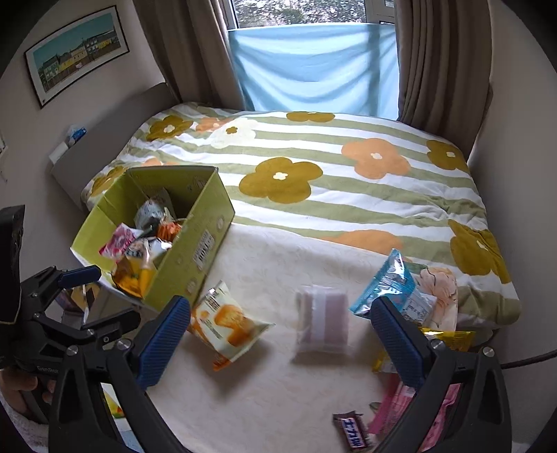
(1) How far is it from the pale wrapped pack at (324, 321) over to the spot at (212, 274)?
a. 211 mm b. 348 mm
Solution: a
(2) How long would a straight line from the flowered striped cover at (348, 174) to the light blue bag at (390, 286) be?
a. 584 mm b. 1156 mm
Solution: a
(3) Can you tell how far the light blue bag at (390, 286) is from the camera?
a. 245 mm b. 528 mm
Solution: a
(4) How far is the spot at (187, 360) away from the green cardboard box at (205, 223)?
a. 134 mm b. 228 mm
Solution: b
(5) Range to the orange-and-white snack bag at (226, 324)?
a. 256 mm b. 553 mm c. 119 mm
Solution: a
